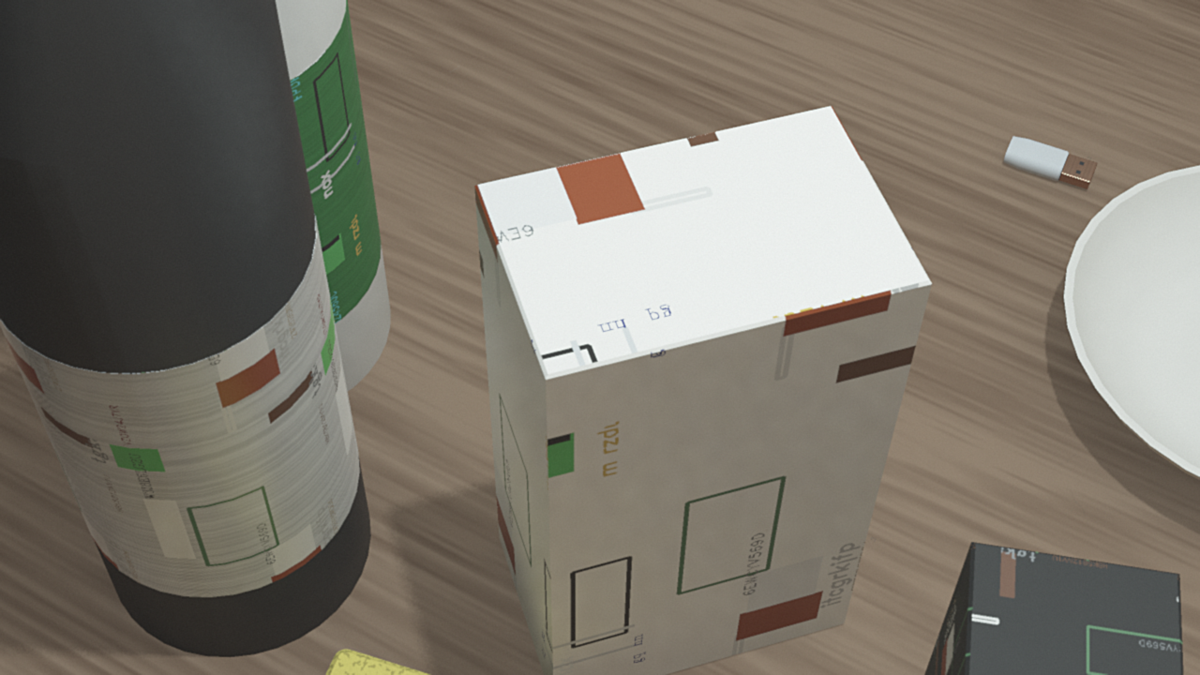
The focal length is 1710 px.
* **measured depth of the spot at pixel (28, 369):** 450 mm.
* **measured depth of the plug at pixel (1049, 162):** 683 mm.
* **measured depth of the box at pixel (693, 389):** 427 mm.
